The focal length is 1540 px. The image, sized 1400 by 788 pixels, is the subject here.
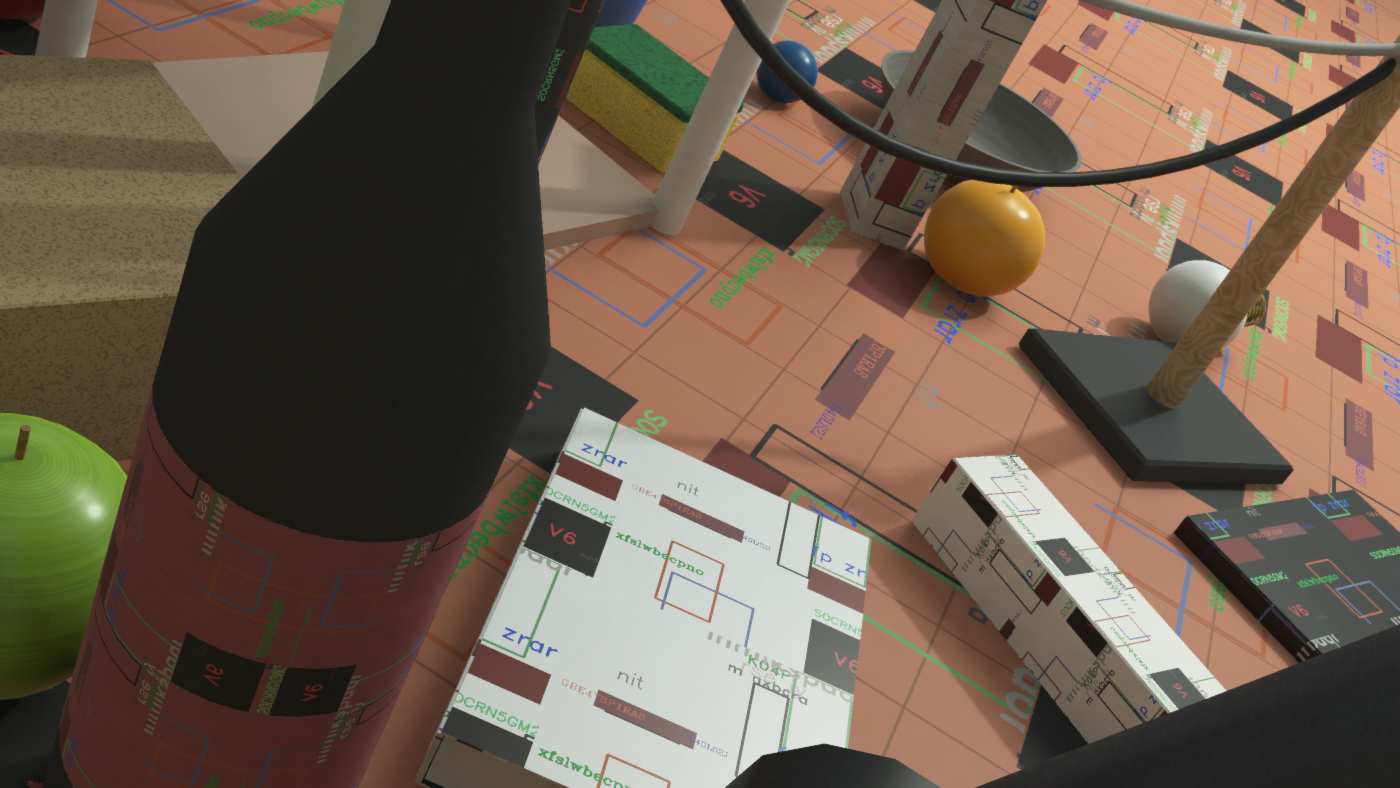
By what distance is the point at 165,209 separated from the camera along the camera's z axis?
1.689ft

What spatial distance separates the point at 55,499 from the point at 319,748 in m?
0.105

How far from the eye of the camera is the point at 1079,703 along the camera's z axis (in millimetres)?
613

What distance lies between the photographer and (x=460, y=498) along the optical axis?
321 millimetres

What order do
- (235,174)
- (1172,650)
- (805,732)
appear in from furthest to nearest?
(1172,650) > (235,174) > (805,732)

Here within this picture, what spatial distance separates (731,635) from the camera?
53.5cm

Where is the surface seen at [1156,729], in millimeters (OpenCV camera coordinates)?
(84, 62, 284)

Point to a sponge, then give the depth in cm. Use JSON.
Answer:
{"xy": [638, 92], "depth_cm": 85.1}

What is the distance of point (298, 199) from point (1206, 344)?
0.645 m

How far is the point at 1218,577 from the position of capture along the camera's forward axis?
75.6 centimetres

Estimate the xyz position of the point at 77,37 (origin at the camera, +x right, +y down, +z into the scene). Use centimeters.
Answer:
(-26.5, -15.2, 65.5)

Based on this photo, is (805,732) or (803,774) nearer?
(803,774)

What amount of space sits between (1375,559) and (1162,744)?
1.987ft

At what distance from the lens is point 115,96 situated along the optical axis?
0.557m

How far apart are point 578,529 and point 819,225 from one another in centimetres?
39.0

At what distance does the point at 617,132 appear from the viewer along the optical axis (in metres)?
0.865

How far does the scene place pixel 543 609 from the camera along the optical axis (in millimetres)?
507

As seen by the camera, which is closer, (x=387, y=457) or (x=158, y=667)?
(x=387, y=457)
